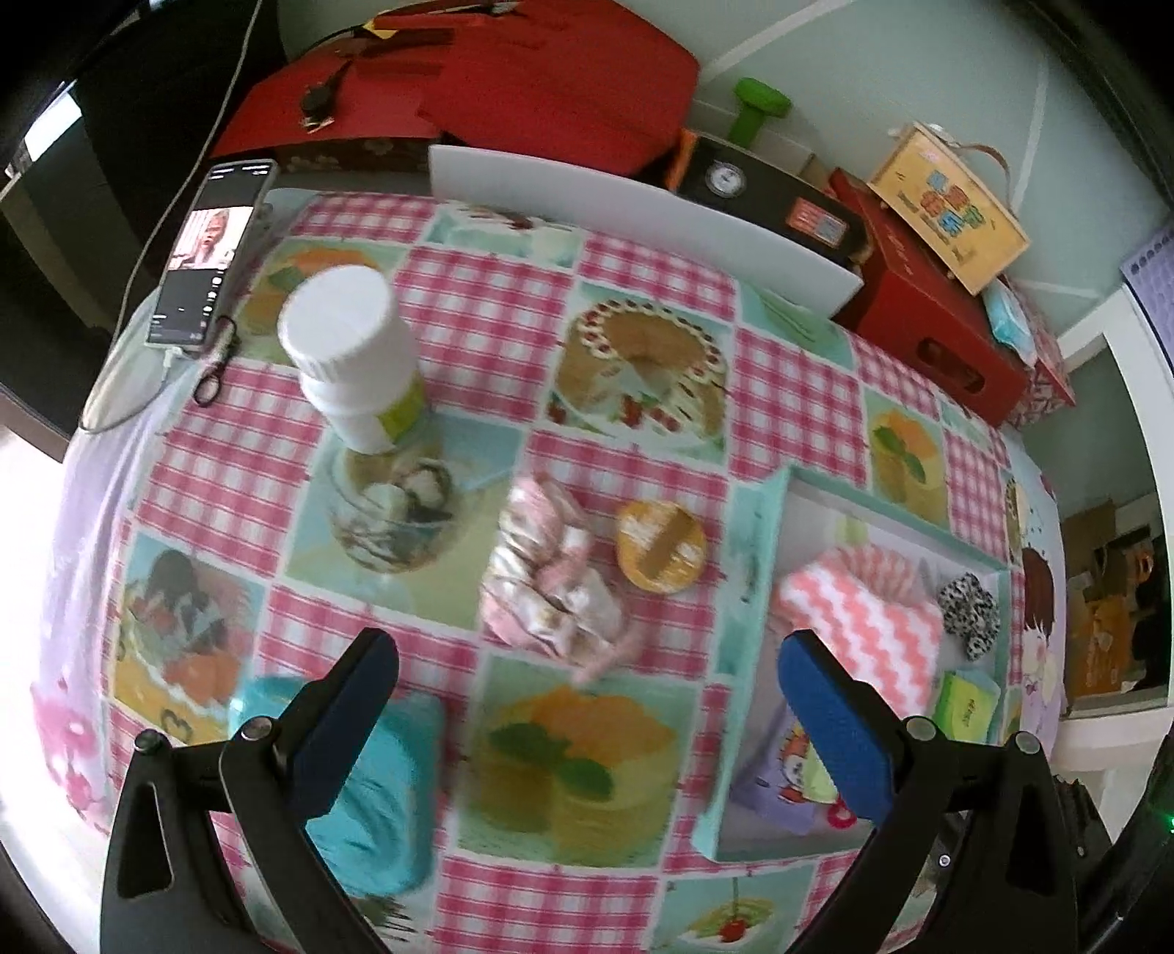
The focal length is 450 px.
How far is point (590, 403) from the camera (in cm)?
26.6
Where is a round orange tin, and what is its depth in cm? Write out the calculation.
Location: (661, 547)
Edge pixels: (661, 501), (661, 594)
Apparent span = 594 - 501 = 93 px
Actual span ≈ 5.0 cm
Depth = focal length * actual span / apparent span = 450 * 5.0 / 93 = 24.2 cm
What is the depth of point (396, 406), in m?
0.191
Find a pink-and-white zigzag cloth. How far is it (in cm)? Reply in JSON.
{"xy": [866, 624], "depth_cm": 18.8}
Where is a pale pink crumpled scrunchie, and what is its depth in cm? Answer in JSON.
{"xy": [555, 588], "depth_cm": 21.0}
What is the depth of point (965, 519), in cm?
31.3
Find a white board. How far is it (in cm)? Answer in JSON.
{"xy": [637, 221], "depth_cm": 32.6}
